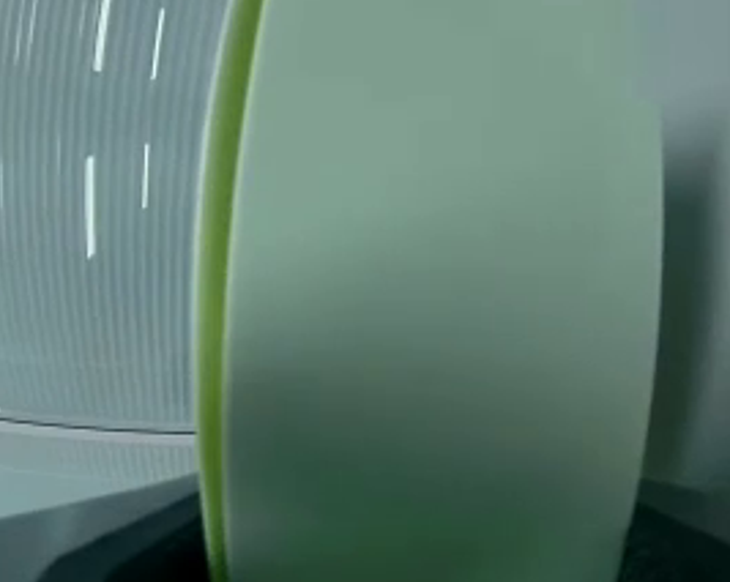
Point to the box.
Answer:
(436,321)

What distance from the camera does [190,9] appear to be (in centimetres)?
52.2

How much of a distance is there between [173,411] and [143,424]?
7.7 centimetres

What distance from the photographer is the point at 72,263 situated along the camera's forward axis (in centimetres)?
64.1

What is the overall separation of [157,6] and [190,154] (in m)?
0.233

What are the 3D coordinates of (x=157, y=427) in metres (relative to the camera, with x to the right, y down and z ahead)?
(-0.436, 0.287, 0.814)

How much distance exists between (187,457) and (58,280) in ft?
1.505

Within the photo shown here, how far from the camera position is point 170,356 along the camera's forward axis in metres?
0.759

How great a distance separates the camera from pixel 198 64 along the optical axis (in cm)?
56.0

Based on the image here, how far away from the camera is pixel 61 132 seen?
551mm

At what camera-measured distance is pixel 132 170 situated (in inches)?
23.85

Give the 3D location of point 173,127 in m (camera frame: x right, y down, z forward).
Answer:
(-0.304, -0.251, 0.593)

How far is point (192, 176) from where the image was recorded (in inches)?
24.87

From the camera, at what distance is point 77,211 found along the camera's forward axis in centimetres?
60.9

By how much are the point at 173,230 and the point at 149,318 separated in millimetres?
174
